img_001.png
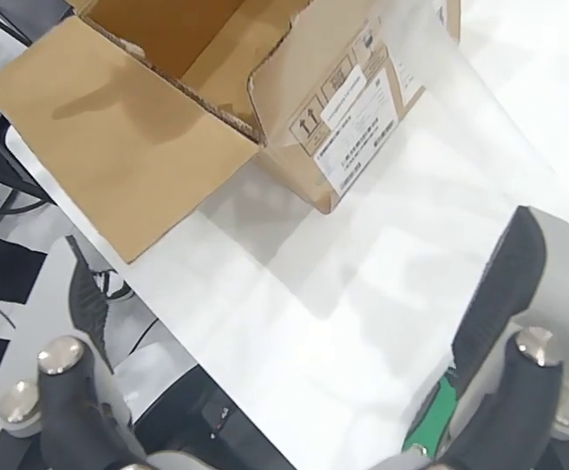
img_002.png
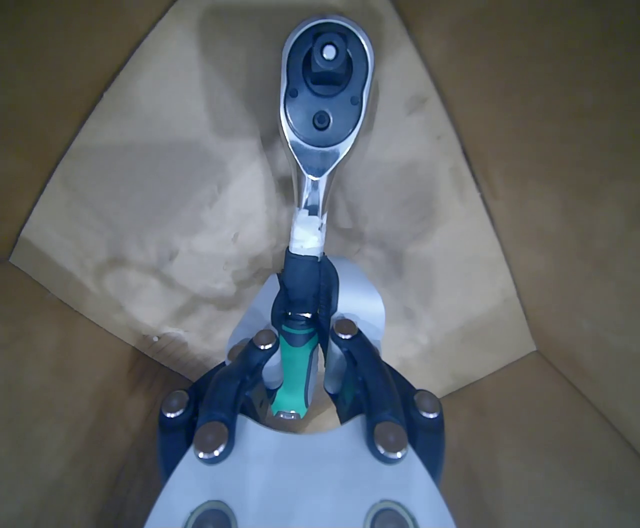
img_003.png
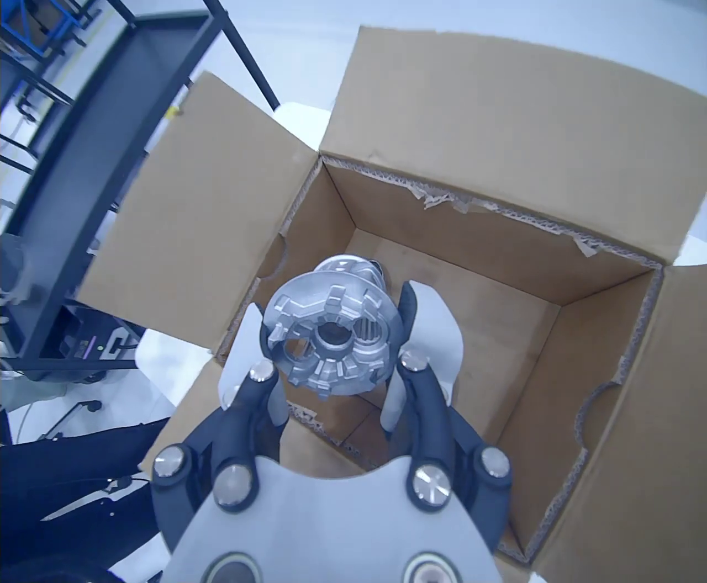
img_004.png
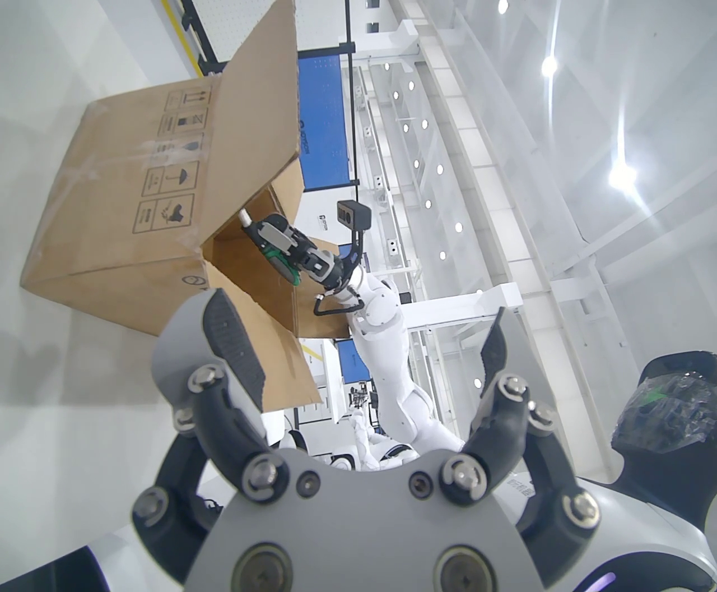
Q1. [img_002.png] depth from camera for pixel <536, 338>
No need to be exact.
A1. 174 mm.

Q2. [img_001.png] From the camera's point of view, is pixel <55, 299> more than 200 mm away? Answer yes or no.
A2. No.

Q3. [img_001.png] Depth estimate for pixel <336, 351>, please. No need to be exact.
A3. 407 mm.

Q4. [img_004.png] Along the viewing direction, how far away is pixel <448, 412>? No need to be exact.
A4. 6305 mm.

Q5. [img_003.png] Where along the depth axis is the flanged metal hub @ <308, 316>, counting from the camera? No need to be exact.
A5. 104 mm.

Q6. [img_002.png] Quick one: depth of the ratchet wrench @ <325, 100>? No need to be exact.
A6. 87 mm.

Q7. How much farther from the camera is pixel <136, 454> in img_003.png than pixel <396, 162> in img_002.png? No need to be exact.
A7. 555 mm.

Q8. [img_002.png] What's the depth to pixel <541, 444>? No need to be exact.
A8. 136 mm.

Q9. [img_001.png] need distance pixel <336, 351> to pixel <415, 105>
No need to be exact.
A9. 264 mm.

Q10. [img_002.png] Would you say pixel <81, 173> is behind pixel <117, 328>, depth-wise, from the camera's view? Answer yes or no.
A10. No.

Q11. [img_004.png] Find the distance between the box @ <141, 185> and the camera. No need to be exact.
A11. 225 mm.

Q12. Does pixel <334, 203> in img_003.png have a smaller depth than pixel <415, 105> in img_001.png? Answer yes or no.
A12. Yes.

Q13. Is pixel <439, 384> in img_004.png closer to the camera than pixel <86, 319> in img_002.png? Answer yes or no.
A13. No.

